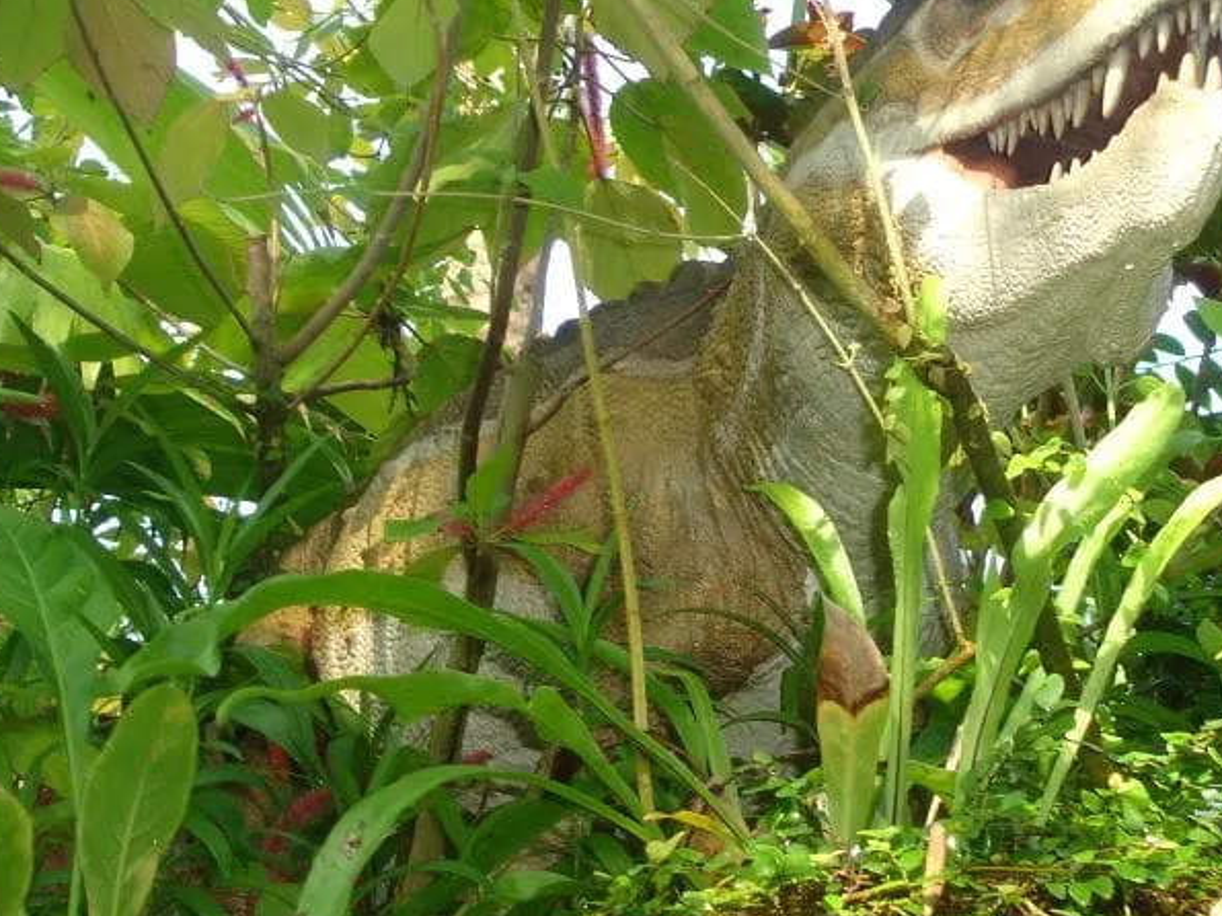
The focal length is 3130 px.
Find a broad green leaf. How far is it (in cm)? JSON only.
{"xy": [908, 535], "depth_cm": 319.9}
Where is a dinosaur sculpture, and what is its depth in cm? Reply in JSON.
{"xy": [982, 196], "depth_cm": 352.4}
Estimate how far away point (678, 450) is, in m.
3.823
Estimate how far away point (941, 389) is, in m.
3.188
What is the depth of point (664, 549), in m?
3.717
